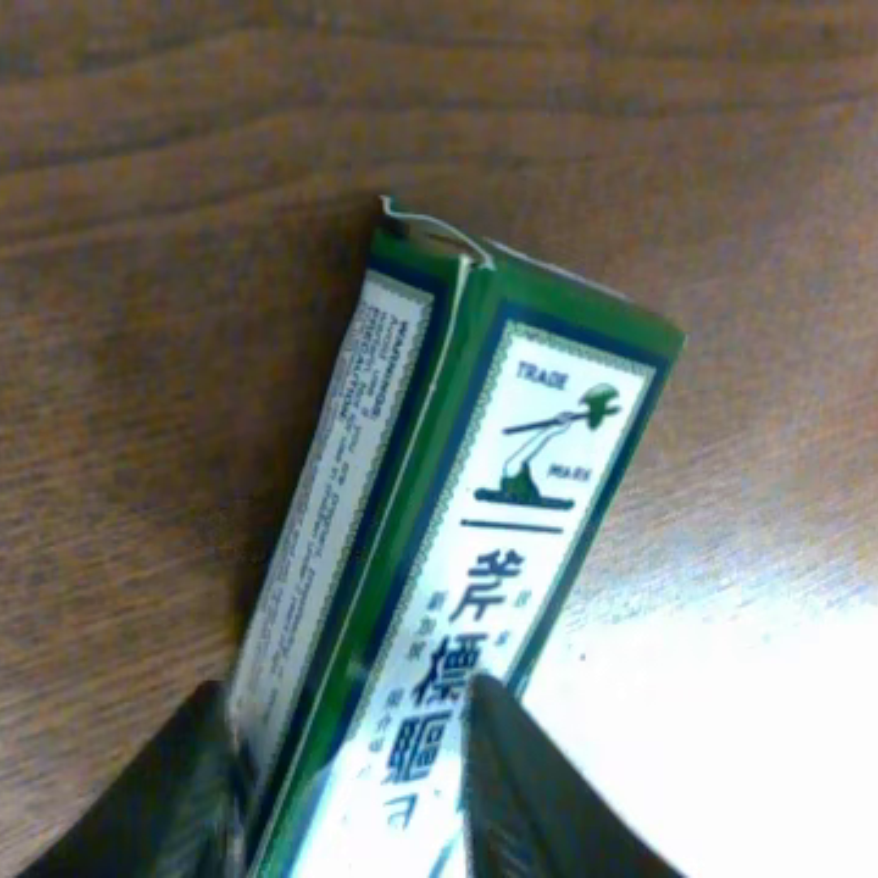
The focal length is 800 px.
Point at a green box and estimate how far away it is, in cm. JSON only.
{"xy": [506, 362], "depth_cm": 7.8}
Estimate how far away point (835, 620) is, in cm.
20.4
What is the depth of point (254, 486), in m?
0.10
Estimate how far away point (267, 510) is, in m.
0.10
